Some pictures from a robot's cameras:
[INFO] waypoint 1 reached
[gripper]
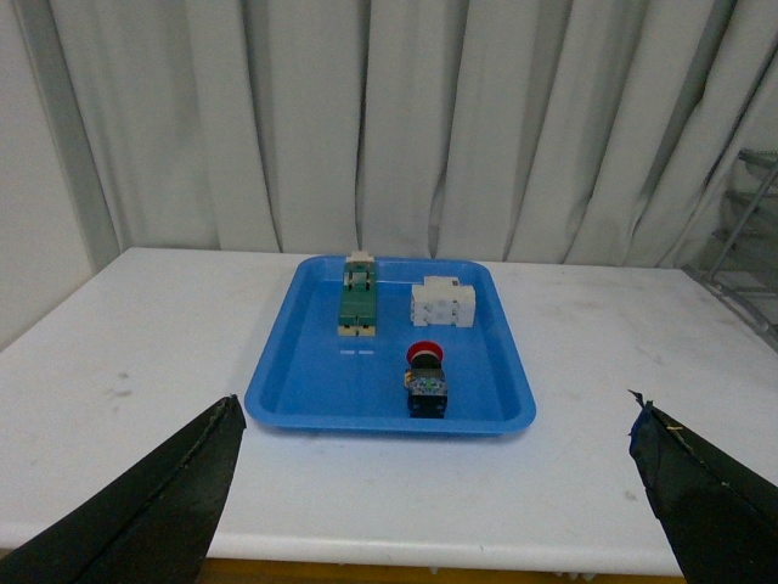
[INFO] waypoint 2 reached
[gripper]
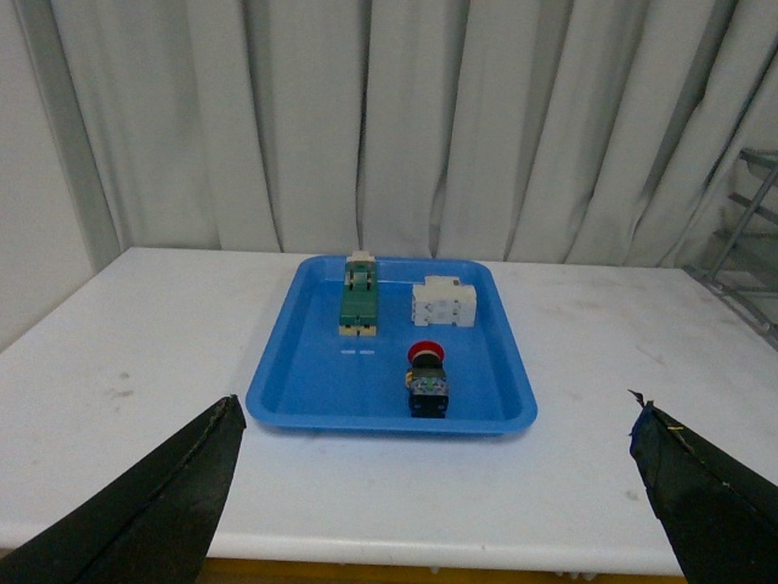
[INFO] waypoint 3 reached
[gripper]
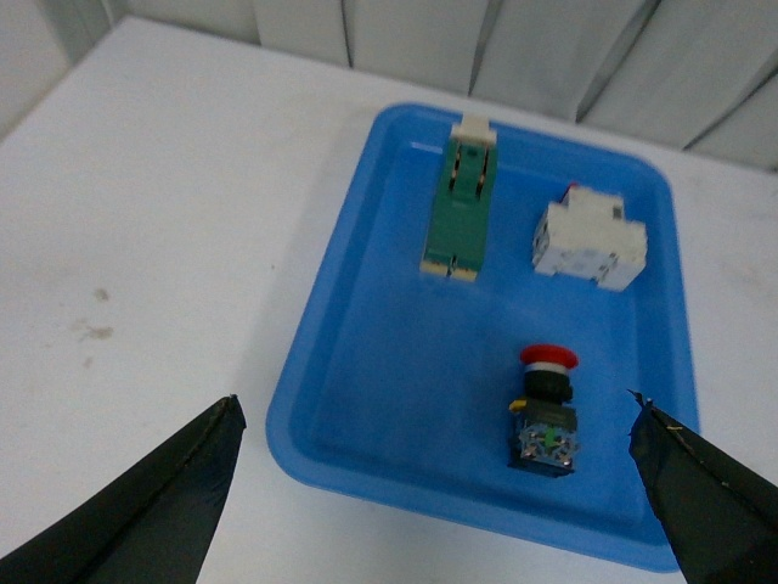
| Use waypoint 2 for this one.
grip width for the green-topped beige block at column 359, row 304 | 4 centimetres. |
